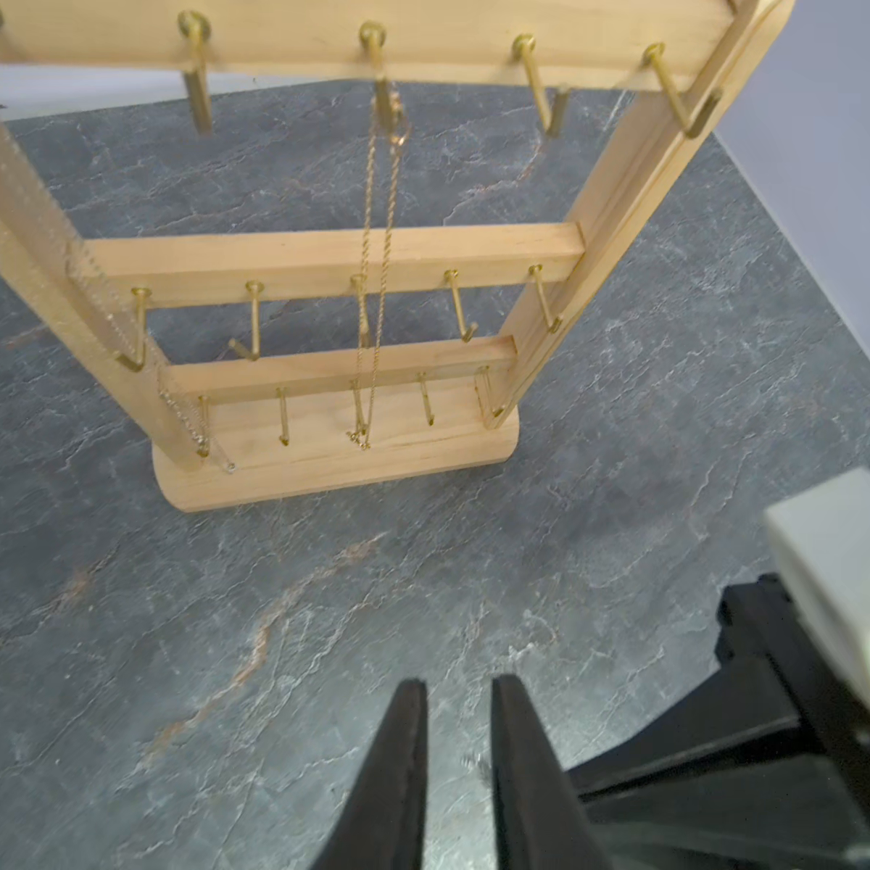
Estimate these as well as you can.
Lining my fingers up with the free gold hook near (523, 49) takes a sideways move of 0.8 inches to the right.
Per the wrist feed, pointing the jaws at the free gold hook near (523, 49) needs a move up.
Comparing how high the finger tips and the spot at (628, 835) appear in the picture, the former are higher.
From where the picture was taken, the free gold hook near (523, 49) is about 5.1 inches away.
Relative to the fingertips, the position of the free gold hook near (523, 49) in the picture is higher.
